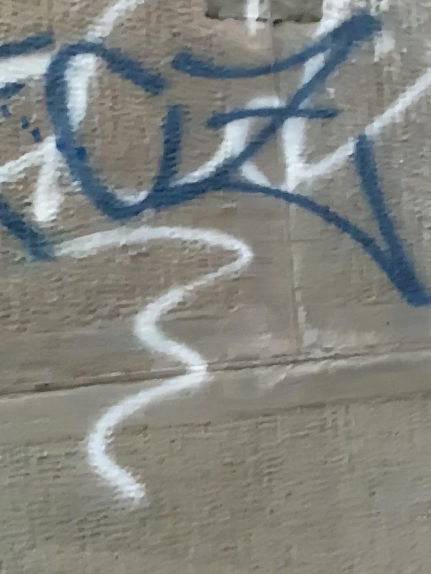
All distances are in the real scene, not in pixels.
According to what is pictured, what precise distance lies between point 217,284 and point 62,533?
0.38 metres

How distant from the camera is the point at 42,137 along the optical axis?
1120 mm

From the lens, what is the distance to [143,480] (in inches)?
45.3

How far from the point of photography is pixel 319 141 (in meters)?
1.25

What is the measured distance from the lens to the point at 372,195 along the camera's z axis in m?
1.27

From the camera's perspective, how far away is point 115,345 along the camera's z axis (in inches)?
45.1

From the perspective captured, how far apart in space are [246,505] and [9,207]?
0.51m

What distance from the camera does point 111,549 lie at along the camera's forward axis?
3.71ft

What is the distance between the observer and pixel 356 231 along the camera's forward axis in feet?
4.13

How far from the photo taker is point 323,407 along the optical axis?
1232 mm

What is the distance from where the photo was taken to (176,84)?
1.18m

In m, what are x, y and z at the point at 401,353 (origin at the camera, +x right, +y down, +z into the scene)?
(0.27, 0.10, 1.28)

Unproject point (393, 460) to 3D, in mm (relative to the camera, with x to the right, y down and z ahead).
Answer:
(257, 250, 1265)

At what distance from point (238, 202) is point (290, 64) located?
0.73 ft

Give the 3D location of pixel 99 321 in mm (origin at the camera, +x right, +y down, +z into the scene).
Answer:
(-152, 44, 1140)
